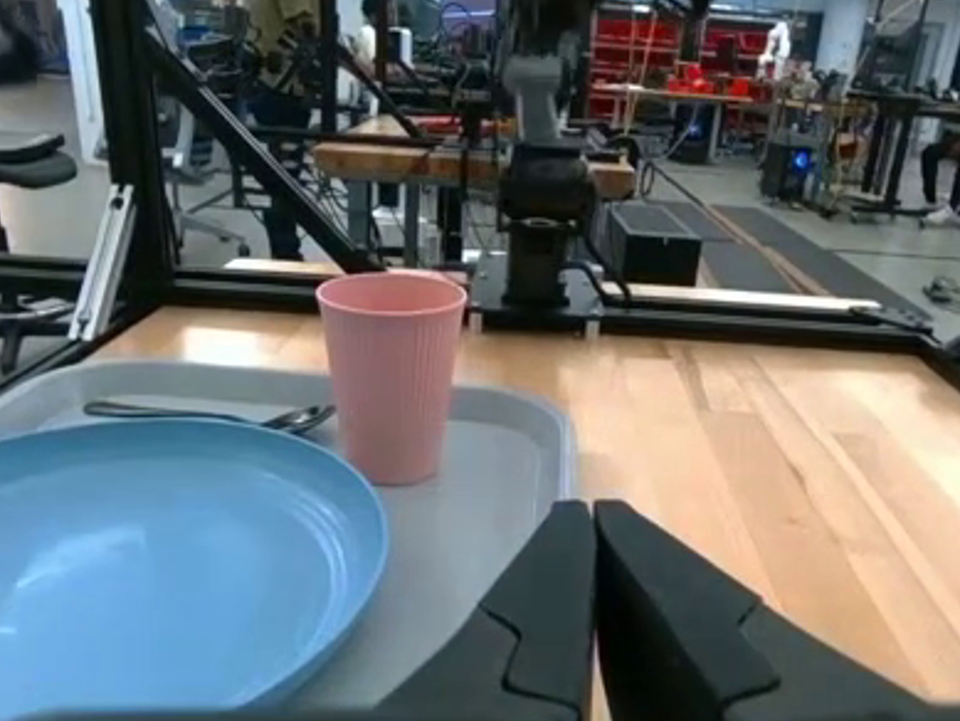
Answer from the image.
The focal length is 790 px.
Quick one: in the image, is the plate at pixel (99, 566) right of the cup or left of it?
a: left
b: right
a
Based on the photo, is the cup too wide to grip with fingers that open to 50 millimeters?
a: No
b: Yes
b
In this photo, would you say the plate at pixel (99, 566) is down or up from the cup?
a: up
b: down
b
